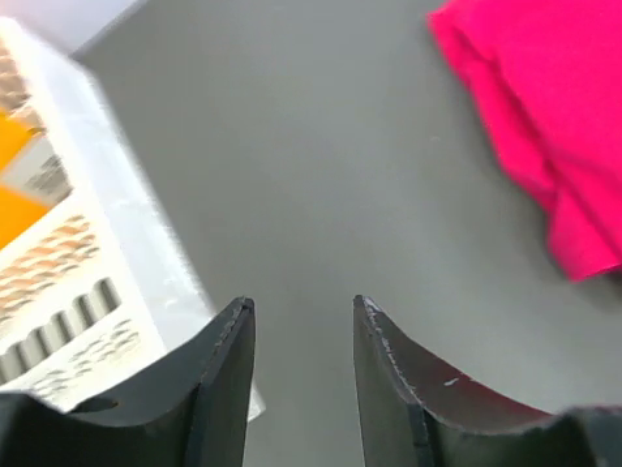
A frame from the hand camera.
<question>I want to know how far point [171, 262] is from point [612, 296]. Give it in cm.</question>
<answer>28.0cm</answer>
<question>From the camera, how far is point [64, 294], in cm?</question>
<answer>40.0cm</answer>
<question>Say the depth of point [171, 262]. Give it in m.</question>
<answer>0.359m</answer>
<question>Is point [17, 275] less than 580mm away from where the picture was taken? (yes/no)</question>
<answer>yes</answer>
